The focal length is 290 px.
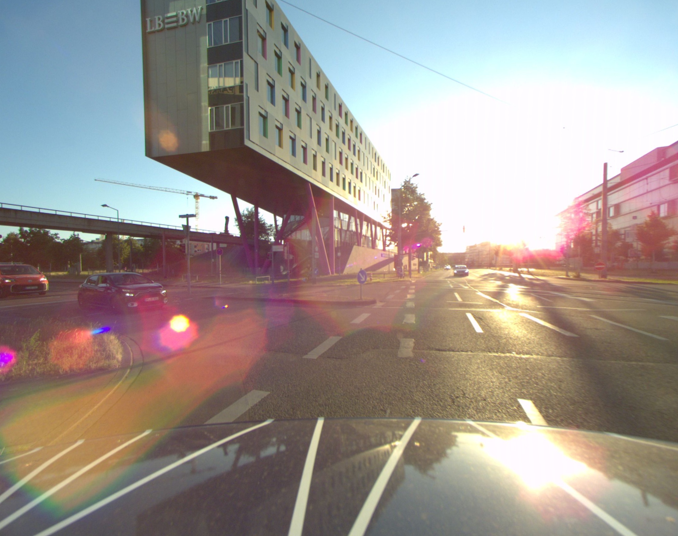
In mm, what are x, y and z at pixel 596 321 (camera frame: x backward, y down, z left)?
(-7971, 1417, -6742)

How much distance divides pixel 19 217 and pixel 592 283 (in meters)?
47.7

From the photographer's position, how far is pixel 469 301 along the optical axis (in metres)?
12.3

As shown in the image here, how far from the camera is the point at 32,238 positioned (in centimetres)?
3919

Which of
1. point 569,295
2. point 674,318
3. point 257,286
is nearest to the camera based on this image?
point 674,318

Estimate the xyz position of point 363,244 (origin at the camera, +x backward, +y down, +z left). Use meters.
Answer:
(-63.50, -5.07, -5.21)

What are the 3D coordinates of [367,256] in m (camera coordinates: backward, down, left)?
(-59.69, -2.41, -5.70)

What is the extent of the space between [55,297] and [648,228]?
5423 cm

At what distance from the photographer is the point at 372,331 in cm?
730

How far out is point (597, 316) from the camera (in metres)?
8.55

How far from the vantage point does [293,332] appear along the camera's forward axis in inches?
288

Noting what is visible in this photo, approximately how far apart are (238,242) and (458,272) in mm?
38802

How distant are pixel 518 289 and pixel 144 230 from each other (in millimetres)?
41857

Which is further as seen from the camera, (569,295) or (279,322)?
(569,295)

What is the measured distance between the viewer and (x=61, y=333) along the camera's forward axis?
6.94 meters

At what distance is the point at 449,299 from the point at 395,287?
6649 millimetres

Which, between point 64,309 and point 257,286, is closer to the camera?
point 64,309

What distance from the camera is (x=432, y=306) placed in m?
11.4

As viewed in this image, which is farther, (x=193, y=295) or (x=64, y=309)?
(x=193, y=295)

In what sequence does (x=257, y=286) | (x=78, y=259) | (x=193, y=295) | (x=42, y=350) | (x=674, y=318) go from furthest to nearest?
(x=78, y=259), (x=257, y=286), (x=193, y=295), (x=674, y=318), (x=42, y=350)

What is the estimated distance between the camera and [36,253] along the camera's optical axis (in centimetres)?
3860

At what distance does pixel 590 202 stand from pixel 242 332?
29671 millimetres

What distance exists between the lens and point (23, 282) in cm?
1485
